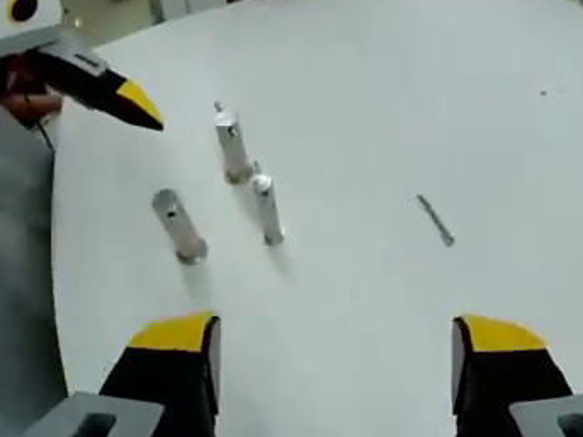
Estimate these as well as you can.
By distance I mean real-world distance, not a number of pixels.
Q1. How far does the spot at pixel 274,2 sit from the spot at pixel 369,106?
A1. about 0.358 m

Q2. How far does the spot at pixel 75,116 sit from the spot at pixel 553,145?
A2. about 0.578 m

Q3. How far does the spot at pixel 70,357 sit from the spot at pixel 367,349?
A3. about 0.215 m

